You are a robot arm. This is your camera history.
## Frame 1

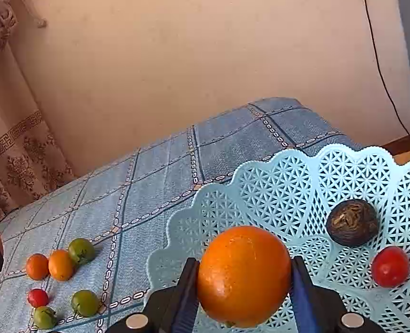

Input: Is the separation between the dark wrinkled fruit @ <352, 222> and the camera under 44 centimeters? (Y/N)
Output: Y
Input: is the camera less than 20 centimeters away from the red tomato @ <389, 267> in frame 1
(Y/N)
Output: Y
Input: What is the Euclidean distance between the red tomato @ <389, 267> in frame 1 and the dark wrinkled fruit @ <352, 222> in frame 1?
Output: Just about 4.8 centimeters.
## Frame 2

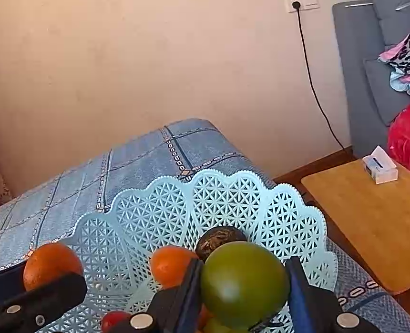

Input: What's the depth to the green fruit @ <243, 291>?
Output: The depth is 9.6 centimeters.
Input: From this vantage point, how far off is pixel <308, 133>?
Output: Roughly 146.8 centimeters from the viewpoint.
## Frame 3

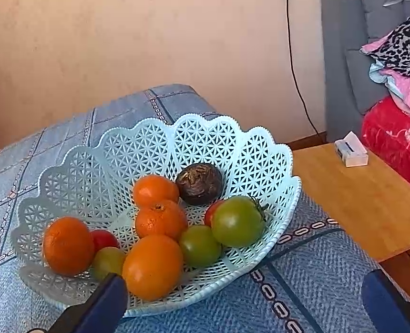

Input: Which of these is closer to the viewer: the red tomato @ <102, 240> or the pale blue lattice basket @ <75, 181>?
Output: The red tomato is closest.
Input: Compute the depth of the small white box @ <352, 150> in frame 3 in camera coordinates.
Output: I'd say 99.9 centimeters.
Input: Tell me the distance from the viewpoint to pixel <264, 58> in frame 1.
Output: 113.9 centimeters from the camera.
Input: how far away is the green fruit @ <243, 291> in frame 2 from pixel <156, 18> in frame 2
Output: approx 122.3 centimeters
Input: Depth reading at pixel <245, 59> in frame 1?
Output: Pixel <245, 59> in frame 1 sits about 113.9 centimeters away.
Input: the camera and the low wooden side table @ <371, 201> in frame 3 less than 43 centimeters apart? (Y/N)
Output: N
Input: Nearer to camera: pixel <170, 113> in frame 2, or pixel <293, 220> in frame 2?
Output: Pixel <293, 220> in frame 2, it seems.
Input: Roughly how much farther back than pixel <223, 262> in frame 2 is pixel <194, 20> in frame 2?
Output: The gap is 103.1 centimeters.
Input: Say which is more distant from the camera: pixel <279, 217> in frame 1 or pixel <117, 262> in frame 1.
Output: Pixel <117, 262> in frame 1, it's more distant.
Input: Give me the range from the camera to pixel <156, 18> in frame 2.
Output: I'd say 110.0 centimeters.
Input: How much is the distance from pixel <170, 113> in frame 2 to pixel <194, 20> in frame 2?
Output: ~42.0 centimeters
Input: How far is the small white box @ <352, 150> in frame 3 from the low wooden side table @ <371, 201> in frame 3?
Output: That's roughly 24.4 centimeters.
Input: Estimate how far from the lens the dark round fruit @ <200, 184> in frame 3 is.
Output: 25.0 centimeters or so.
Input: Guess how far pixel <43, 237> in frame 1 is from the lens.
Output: 44.3 centimeters.
